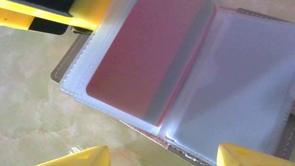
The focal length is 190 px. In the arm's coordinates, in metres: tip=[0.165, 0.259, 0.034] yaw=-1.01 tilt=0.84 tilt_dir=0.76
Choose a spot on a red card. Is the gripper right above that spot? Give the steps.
Red card: at (143, 53)
Going straight down, the gripper lands at: (171, 154)
Gap right in the image: about -0.004 m
Gap up in the image: about 0.043 m
Image right, in the arm's axes = (cos(yaw), sin(yaw)) = (cos(-1.01), sin(-1.01)) = (0.532, -0.847)
Image up, in the arm's axes = (-sin(yaw), cos(yaw)) = (0.847, 0.532)
Move = gap right * image right + gap up * image up = -0.004 * (0.532, -0.847) + 0.043 * (0.847, 0.532) = (0.034, 0.026) m
Target = tip + move = (0.165, 0.259) + (0.034, 0.026) = (0.199, 0.285) m
Length of the move = sqrt(0.034^2 + 0.026^2) = 0.043 m
Lined up (within 0.02 m)? 0.043 >= 0.02, so no
